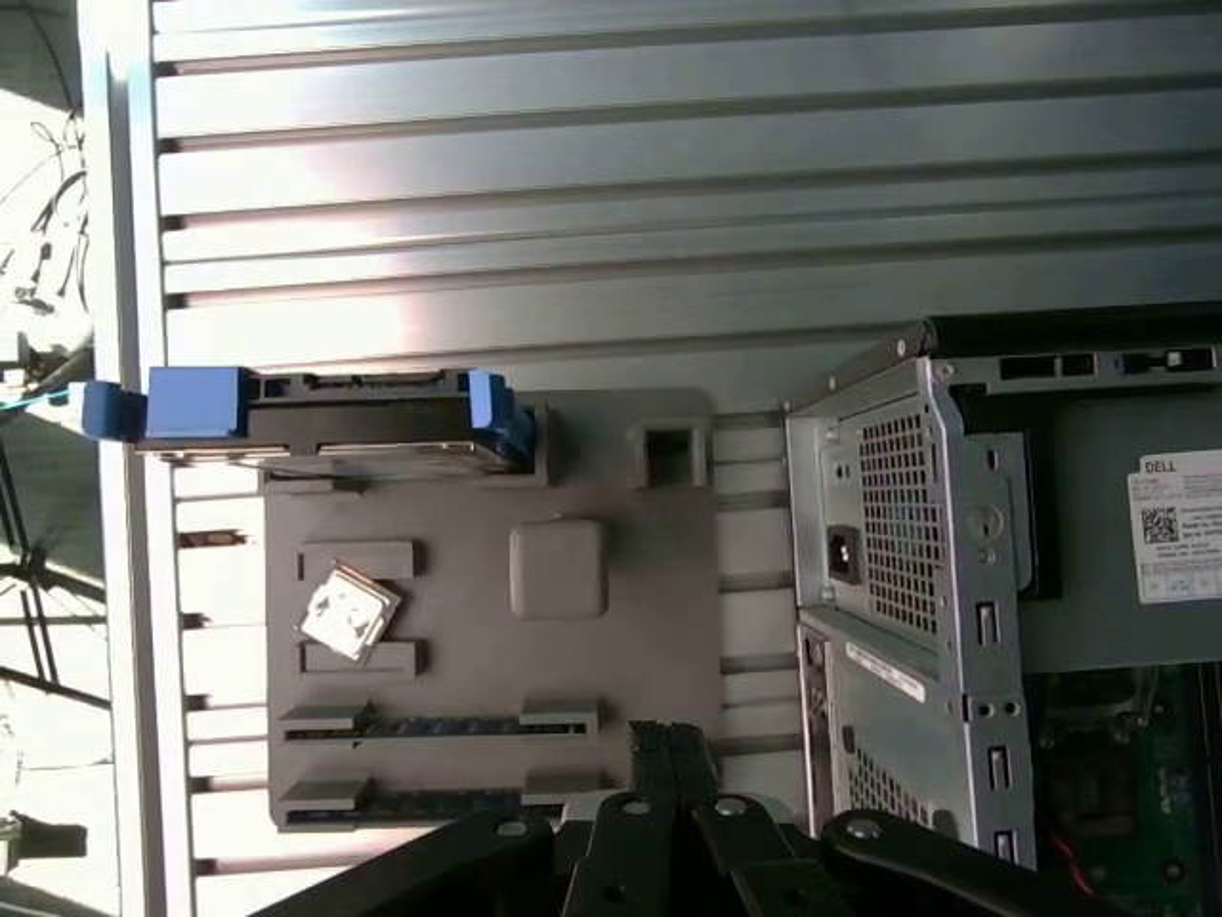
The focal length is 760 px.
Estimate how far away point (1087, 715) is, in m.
0.347
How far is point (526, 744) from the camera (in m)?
0.362
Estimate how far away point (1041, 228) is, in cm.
38.3
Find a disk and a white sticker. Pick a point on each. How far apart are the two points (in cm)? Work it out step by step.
Disk: pixel (365, 409), depth ≈ 21.8 cm
White sticker: pixel (1182, 526), depth ≈ 21.6 cm
Offset across the image ≈ 23.9 cm
Depth offset = 21.8 - 21.6 = 0.2 cm
Distance = √(offset across the image² + depth offset²) = √(23.9² + 0.2²) = 23.9 cm
